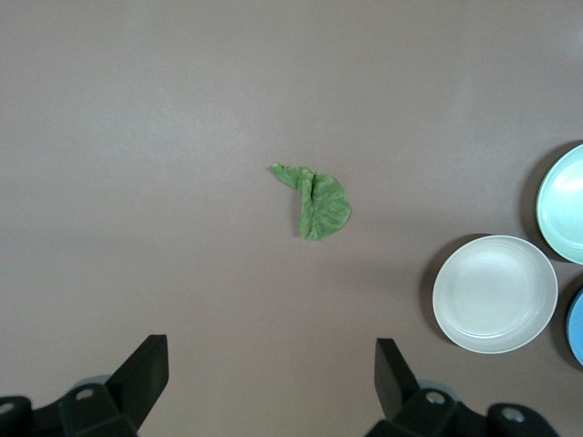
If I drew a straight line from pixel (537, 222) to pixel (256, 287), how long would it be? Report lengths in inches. ~18.2 inches
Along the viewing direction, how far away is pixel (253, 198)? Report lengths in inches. ~22.7 inches
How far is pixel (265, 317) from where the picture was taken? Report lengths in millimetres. ~602 millimetres
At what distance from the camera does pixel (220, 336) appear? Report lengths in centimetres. ~60.9 centimetres
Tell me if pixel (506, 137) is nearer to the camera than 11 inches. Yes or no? no
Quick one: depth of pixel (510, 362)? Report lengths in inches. ~23.6 inches
